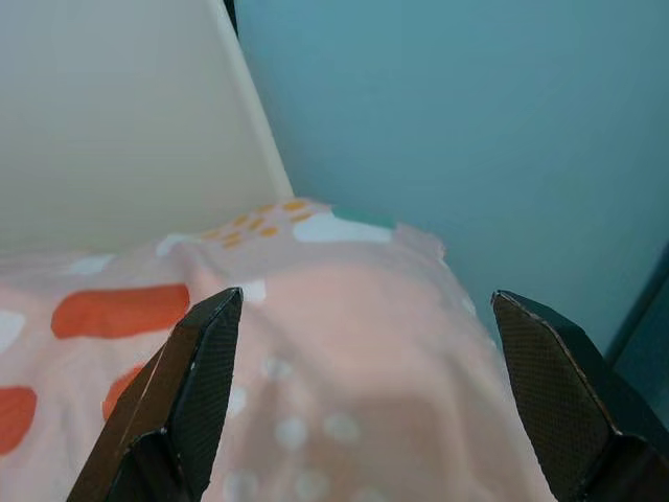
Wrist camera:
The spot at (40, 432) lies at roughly 18cm from the camera.
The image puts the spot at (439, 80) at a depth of 35cm.
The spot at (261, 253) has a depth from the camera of 28cm.
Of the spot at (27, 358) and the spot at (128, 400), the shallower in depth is the spot at (128, 400).
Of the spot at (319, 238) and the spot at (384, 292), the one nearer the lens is the spot at (384, 292).
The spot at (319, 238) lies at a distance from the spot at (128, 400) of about 22cm.
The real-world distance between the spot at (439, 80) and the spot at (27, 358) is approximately 34cm.
